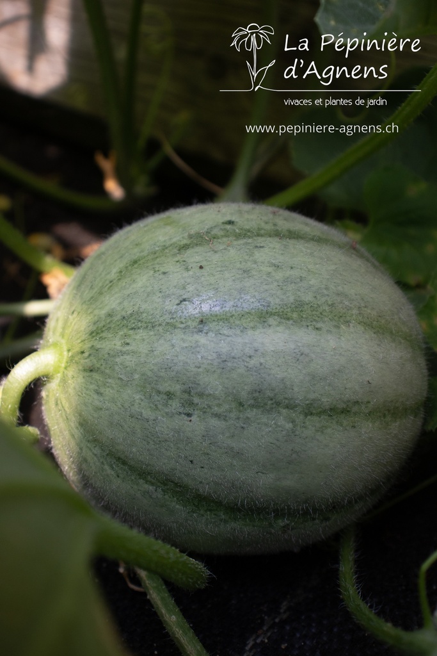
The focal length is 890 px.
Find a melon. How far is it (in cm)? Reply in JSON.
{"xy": [233, 379], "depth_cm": 29.9}
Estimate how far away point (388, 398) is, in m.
0.313
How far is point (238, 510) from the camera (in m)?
0.314
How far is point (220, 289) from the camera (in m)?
0.308
